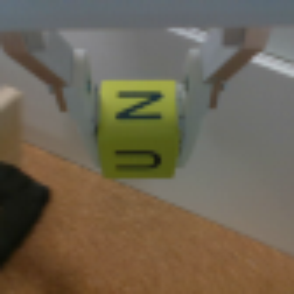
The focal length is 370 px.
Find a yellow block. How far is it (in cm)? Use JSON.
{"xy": [138, 134], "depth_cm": 17.4}
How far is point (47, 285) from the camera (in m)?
0.360
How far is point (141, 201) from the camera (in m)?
0.444
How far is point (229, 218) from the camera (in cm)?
42.2
